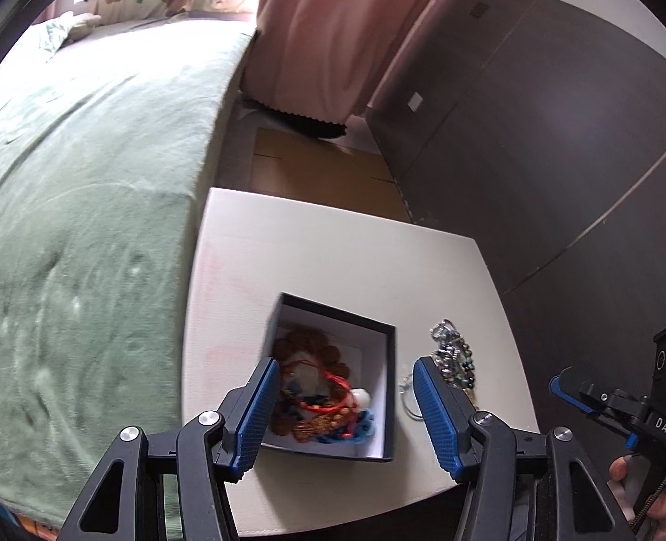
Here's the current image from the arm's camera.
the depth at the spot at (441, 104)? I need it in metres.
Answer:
0.998 m.
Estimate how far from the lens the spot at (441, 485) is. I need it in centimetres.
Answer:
20.7 cm.
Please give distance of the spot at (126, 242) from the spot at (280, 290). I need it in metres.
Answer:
0.171 m.
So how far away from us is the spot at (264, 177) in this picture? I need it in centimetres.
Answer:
99.3 cm.
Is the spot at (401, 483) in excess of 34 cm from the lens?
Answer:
Nope.
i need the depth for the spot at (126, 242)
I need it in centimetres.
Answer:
23.4 cm.
